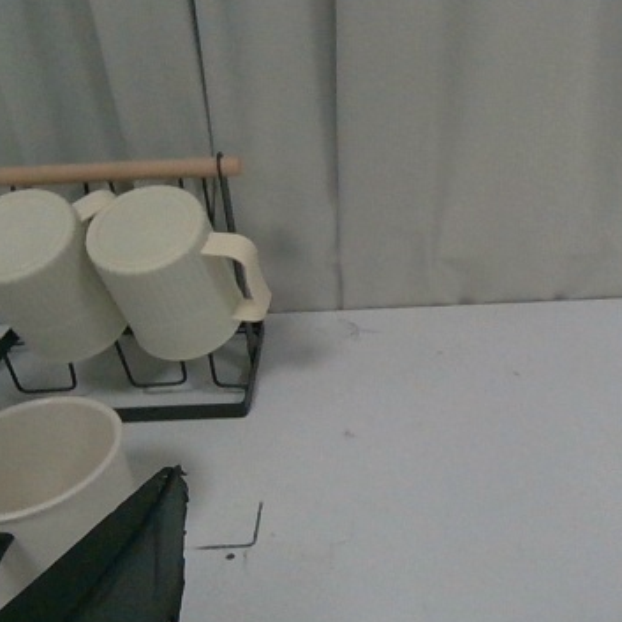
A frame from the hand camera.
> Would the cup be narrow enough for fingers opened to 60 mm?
no
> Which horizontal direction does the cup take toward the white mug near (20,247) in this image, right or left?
left
